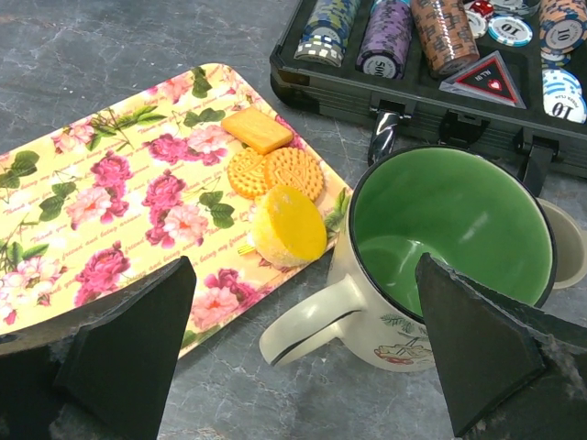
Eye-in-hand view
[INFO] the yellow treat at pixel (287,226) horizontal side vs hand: Left.
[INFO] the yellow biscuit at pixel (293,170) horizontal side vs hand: Left.
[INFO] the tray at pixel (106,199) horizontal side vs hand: Left.
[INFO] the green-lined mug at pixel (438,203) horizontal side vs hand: Right.
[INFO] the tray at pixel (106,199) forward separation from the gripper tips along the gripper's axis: 12.2 cm.
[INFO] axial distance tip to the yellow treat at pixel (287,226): 7.8 cm.
